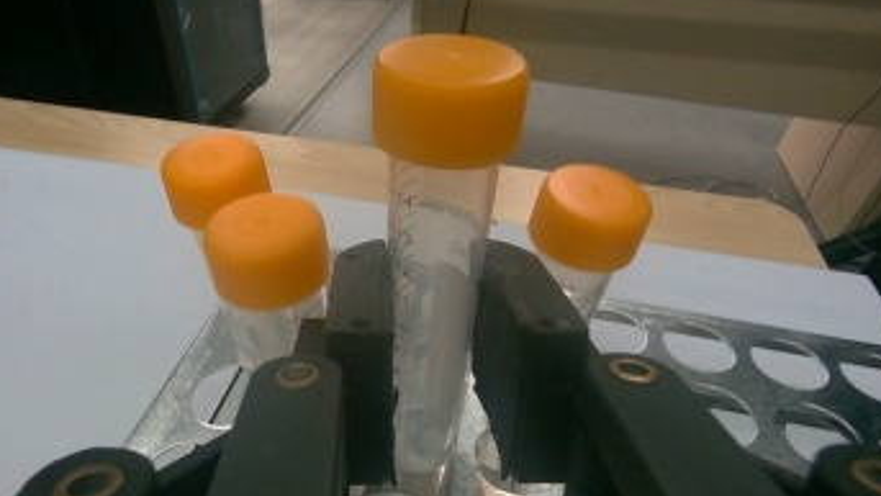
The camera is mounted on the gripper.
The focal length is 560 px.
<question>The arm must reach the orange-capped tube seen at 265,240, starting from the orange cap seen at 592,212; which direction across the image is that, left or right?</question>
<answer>left</answer>
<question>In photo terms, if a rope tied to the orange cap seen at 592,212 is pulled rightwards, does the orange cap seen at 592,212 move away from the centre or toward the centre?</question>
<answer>away from the centre</answer>
